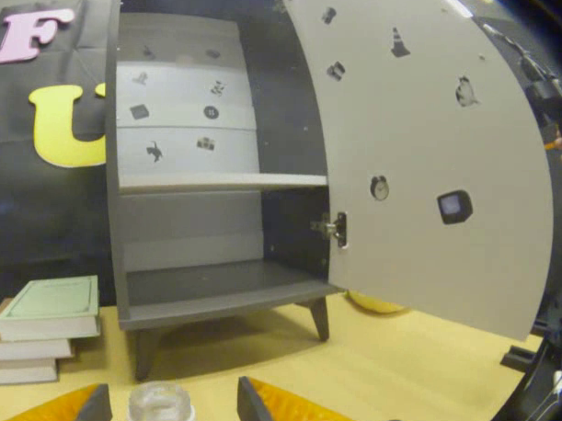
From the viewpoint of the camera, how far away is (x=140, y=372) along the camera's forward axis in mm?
363

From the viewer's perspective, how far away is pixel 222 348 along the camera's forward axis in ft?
1.666

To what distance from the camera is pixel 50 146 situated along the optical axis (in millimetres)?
600

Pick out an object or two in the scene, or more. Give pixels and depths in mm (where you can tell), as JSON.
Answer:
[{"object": "table", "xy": [415, 374]}, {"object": "cabinet", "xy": [222, 290], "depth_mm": 488}]

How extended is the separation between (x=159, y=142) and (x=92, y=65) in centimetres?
45.6

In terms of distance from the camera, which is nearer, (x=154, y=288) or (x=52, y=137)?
(x=154, y=288)

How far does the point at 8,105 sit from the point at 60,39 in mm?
335

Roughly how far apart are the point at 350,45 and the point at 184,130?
0.448m

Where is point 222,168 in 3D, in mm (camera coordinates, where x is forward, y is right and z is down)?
(709, -141, -118)

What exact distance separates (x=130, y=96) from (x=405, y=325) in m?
0.911

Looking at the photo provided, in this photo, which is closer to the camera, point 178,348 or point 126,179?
point 126,179

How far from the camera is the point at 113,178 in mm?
318

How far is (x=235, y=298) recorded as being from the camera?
0.457 m

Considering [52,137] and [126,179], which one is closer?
[126,179]

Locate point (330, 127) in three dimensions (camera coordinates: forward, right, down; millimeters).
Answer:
(514, 99, -168)

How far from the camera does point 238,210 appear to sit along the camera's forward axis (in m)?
0.733

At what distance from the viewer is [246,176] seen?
1.469 feet

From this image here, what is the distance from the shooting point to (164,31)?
644 millimetres
